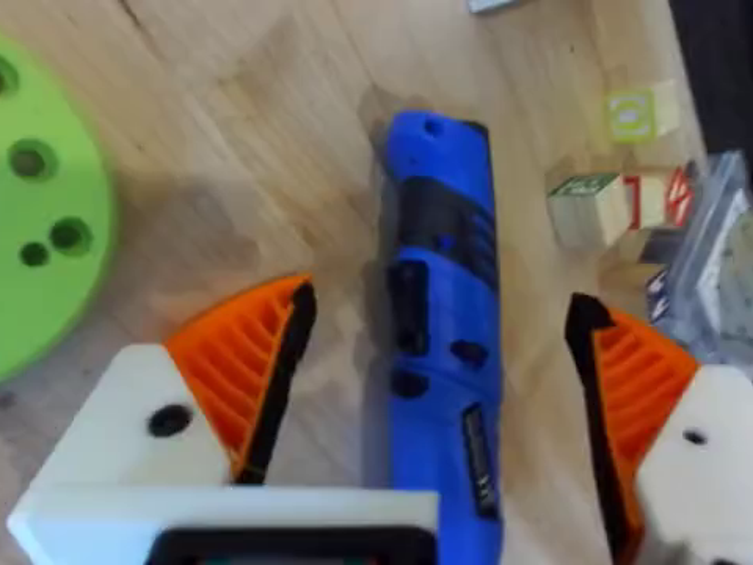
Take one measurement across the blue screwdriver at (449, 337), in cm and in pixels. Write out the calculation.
True size ~ 4.2 cm
Edge pixels: (390, 337), (499, 337)
Size in the image = 499 - 390 = 109 px
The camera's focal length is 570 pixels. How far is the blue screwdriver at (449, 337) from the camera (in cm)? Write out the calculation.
Distance = focal length * true size / size in the image = 570 * 4.2 / 109 = 22.0 cm
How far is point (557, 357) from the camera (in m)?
0.32
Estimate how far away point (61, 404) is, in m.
0.16
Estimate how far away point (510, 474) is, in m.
0.30
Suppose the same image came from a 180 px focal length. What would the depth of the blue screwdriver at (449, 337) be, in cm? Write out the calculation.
Distance = focal length * true size / size in the image = 180 * 4.2 / 109 = 6.9 cm
